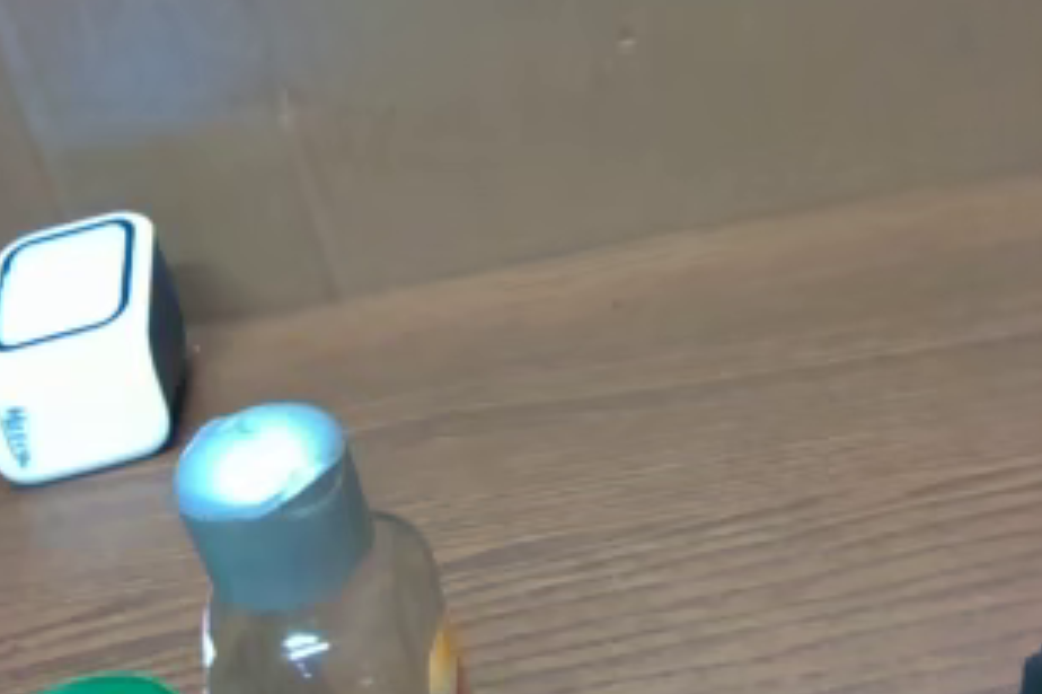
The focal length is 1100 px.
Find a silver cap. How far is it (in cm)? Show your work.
Pixel: (268, 489)
Opposite edges: (240, 411), (305, 604)
Apparent size = √((305 − 240)² + (604 − 411)²) = 204 px
Real size ≈ 3.5 cm
Depth = focal length × real size ÷ apparent size = 1100 × 3.5 ÷ 204 = 18.9 cm
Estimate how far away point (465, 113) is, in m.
0.609
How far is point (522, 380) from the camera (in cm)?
52.2
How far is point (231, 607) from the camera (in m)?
0.191
